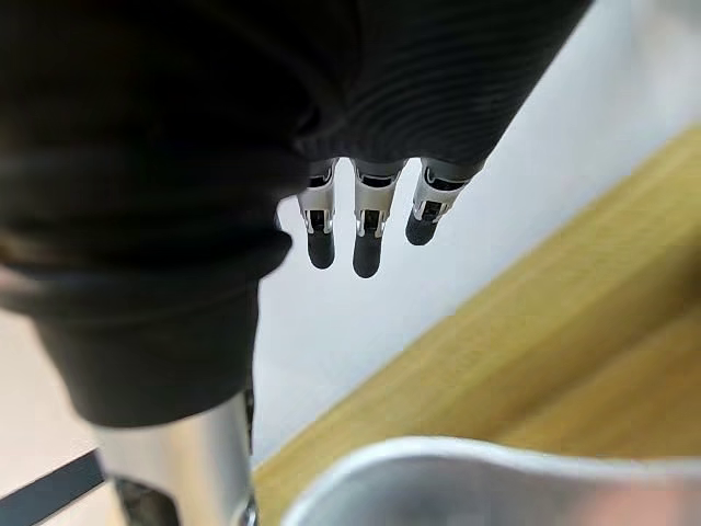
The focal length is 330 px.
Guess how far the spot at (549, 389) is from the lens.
18.5 centimetres.
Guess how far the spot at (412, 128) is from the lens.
6.6 centimetres.
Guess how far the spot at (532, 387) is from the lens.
18.7 centimetres.
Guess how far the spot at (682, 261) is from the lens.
16.5 centimetres.
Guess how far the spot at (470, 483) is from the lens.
11.5 centimetres.
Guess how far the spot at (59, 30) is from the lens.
3.0 centimetres.
